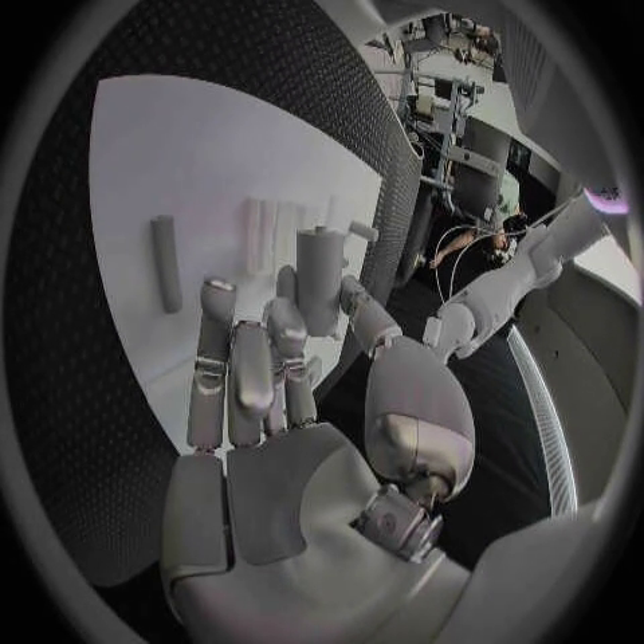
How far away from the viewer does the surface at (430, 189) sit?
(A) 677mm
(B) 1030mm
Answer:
(B) 1030mm
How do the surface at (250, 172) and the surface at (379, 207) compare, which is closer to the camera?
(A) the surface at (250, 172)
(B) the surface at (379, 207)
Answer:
(A) the surface at (250, 172)
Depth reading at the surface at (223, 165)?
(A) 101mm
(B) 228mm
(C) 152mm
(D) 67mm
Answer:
(A) 101mm
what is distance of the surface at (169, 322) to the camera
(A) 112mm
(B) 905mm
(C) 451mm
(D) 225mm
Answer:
(A) 112mm
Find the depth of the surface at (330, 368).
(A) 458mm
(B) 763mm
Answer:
(A) 458mm
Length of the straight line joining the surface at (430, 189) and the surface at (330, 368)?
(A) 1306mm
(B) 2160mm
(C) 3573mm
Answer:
(A) 1306mm
